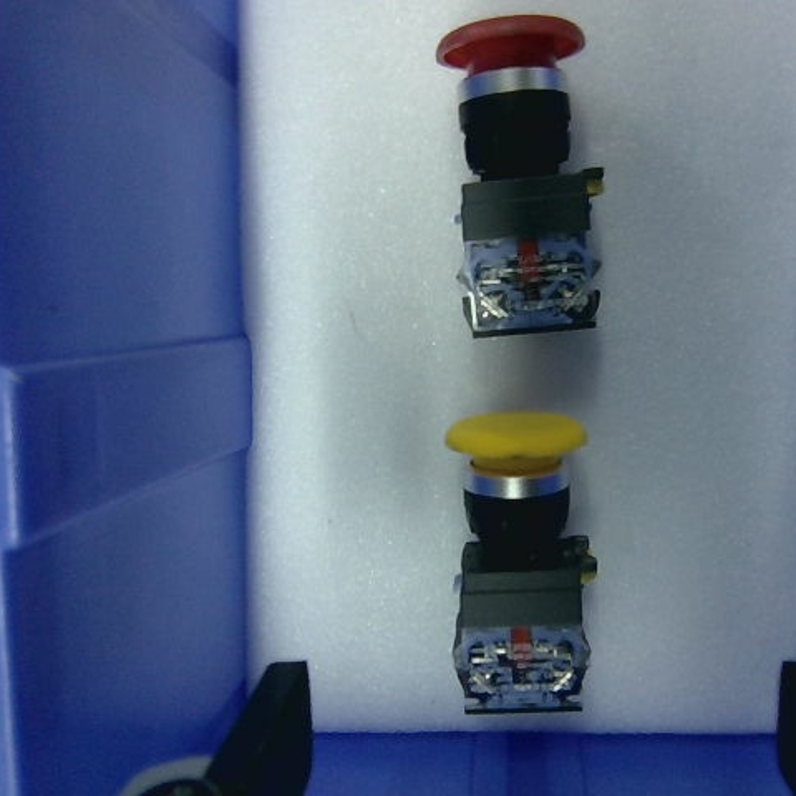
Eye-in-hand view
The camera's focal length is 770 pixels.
Operator: How much should the end effector move right or left, up or down, and forward or back to get to the red-capped button (centimeters)? Number only. Use signs: + is right and down and forward.
Robot: [-0.4, -14.1, +4.3]
